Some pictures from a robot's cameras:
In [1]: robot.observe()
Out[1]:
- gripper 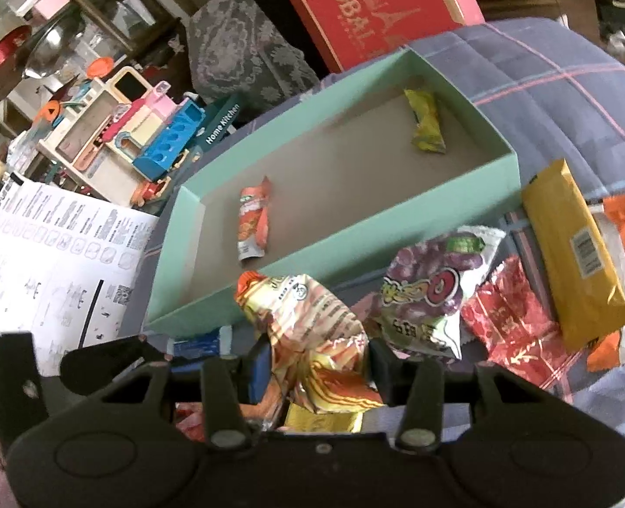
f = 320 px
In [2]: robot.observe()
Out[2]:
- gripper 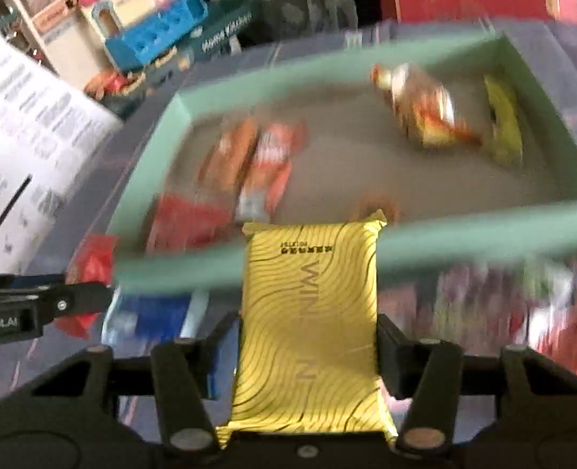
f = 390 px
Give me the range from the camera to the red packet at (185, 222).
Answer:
33.9 centimetres
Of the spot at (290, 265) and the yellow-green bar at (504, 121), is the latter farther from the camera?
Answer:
yep
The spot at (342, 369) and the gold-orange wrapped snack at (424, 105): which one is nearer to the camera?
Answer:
the spot at (342, 369)
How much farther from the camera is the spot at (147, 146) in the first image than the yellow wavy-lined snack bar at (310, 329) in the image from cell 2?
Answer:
72.3 centimetres
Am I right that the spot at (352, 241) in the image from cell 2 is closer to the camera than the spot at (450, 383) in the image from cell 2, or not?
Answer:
nope
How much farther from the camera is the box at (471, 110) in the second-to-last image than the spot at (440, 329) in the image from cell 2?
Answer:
3.2 centimetres
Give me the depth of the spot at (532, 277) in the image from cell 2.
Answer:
19.4 centimetres
